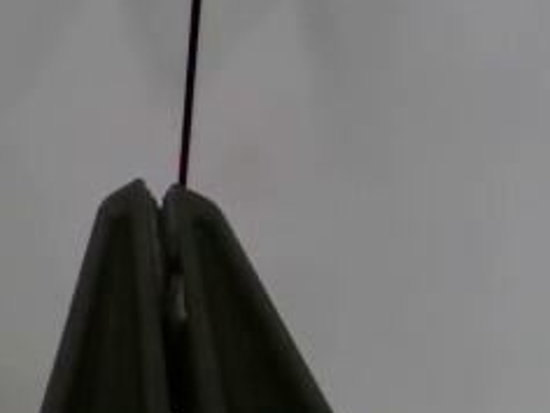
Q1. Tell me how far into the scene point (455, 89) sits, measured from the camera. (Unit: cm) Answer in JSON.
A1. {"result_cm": 36}

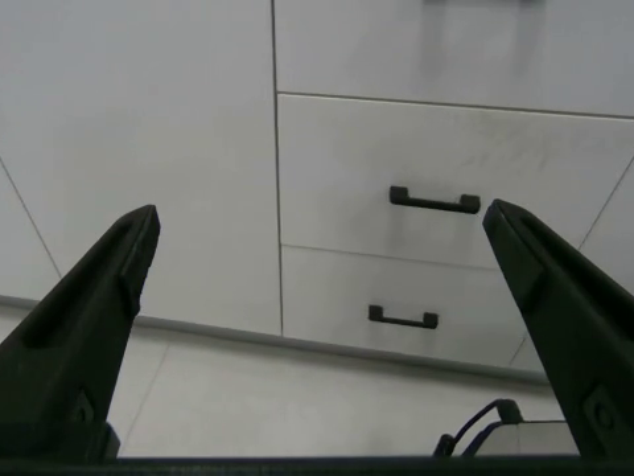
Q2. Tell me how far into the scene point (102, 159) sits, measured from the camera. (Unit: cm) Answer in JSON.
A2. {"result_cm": 53}

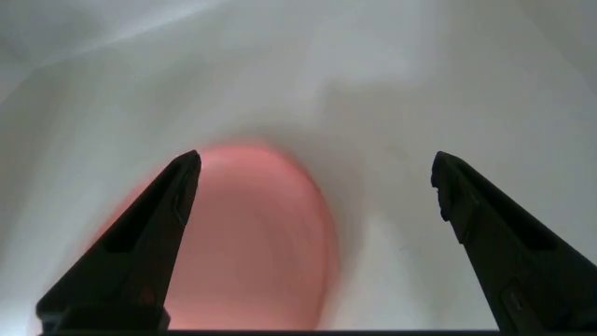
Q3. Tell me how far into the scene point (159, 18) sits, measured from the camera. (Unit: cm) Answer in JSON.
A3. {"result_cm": 40}

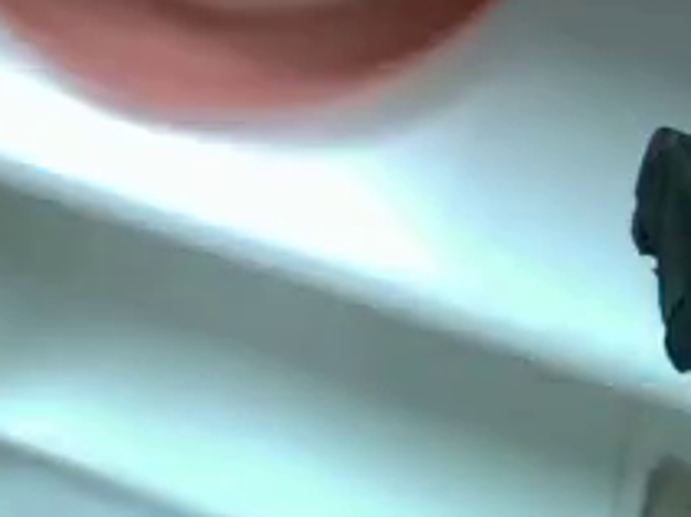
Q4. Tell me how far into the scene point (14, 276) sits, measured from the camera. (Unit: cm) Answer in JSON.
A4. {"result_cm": 53}

